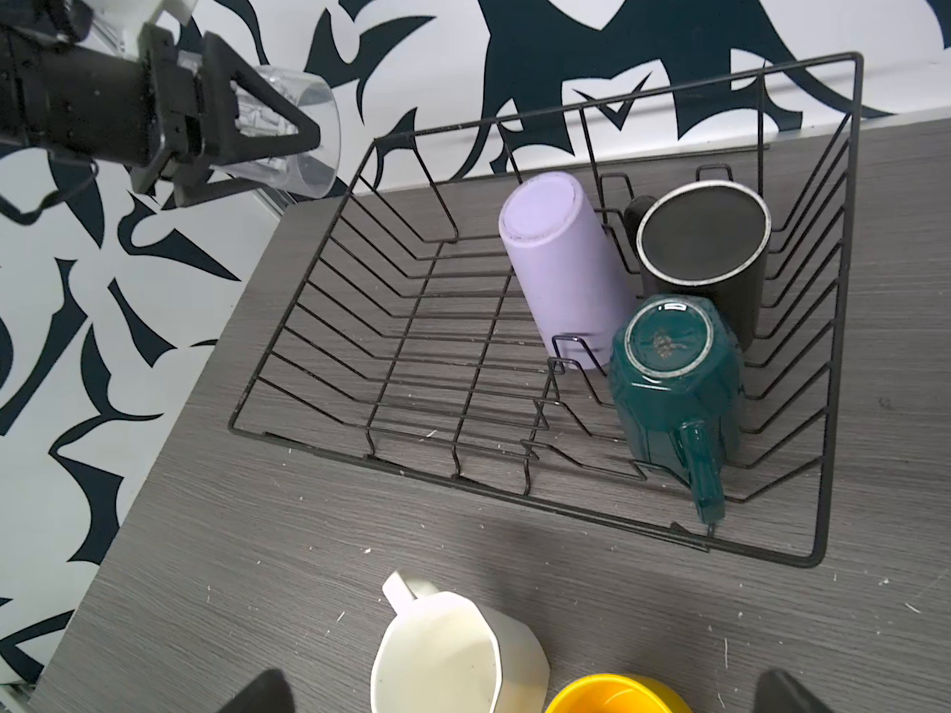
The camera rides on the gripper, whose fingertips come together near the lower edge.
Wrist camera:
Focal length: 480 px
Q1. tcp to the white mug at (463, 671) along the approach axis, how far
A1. 168 mm

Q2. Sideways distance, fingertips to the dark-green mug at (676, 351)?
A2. right by 76 mm

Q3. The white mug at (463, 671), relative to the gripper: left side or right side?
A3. left

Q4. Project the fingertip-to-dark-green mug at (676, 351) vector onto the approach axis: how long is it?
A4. 180 mm

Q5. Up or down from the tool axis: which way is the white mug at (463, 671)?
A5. down

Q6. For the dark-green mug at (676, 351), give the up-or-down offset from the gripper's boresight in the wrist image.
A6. up by 4 mm

